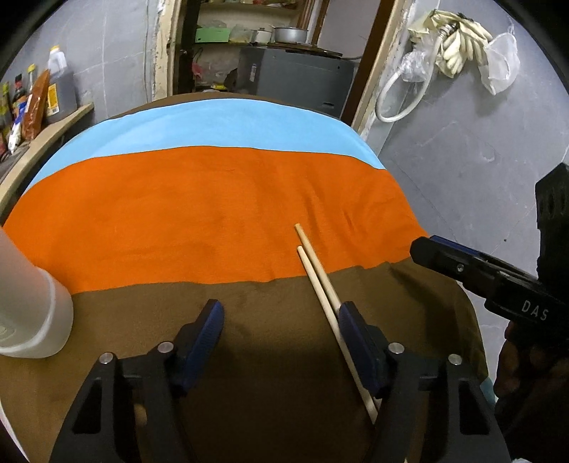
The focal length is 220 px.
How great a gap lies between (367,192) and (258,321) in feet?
0.61

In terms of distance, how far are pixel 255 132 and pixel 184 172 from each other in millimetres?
113

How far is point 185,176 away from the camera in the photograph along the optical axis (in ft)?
0.56

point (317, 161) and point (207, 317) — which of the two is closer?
point (207, 317)

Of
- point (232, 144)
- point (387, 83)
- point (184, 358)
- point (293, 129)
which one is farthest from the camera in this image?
point (387, 83)

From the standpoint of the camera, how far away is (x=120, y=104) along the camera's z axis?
0.40 m

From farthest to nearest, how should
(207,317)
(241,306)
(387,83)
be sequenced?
(387,83) > (241,306) > (207,317)

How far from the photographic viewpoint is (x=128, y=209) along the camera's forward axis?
5.50 inches

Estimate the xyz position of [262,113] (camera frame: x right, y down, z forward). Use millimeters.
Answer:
(-27, -197, 276)

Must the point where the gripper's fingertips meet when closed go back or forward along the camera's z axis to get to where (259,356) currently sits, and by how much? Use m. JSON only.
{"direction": "back", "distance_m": 0.028}

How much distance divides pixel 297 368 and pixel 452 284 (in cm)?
17.5

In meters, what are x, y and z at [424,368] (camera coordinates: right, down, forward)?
(0.051, 0.043, 0.058)

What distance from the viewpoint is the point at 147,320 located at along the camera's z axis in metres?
0.10

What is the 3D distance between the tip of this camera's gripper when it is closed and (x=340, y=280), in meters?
0.04

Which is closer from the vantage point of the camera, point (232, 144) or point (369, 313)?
point (369, 313)

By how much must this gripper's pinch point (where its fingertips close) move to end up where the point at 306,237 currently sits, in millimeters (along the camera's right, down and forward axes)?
(18, -43, 28)

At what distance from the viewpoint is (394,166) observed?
0.74m

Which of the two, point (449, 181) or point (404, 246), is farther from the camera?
point (449, 181)

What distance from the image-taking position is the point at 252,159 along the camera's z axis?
0.21 metres

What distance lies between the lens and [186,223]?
0.14 metres

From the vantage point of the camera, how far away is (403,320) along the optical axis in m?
0.13

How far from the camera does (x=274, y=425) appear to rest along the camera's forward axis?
0.08 metres

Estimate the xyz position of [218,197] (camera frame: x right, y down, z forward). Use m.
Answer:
(-0.050, -0.041, 0.166)

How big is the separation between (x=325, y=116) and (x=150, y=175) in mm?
316

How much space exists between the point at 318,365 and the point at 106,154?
276mm

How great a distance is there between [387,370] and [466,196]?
2.230 feet

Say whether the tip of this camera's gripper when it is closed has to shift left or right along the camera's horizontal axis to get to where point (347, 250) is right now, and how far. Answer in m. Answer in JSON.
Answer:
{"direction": "right", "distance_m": 0.051}
